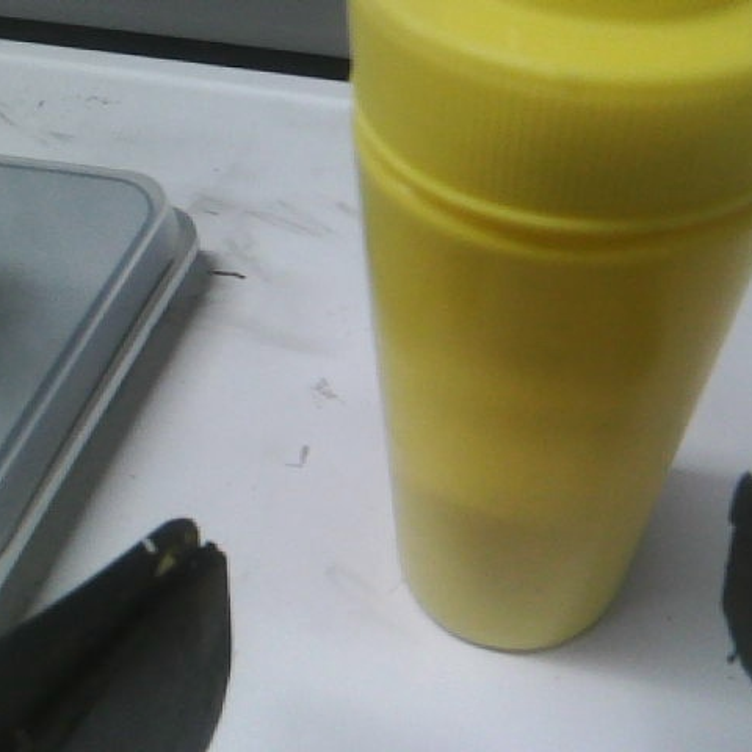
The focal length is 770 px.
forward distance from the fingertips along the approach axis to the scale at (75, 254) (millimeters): 136
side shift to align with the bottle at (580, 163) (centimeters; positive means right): 1.1
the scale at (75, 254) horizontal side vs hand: left
